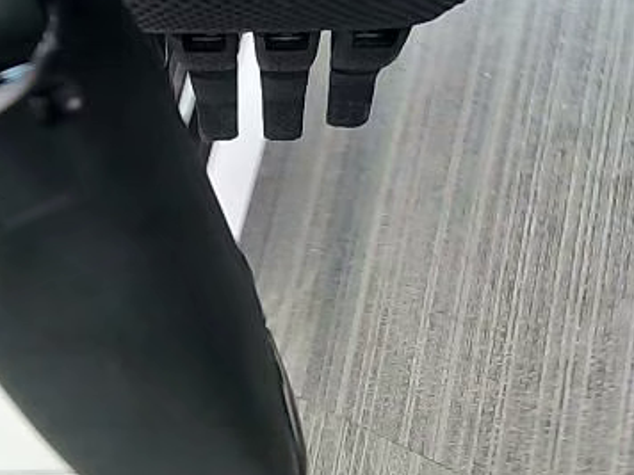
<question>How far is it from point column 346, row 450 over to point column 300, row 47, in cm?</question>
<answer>about 80.3 cm</answer>
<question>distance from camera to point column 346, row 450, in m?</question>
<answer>about 0.841 m</answer>
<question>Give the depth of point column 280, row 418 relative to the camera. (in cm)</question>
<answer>about 8.6 cm</answer>
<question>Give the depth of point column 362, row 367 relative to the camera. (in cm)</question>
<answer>about 85.1 cm</answer>
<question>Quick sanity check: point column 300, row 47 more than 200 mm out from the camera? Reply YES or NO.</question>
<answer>NO</answer>
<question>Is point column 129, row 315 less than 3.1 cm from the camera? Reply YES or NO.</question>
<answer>NO</answer>
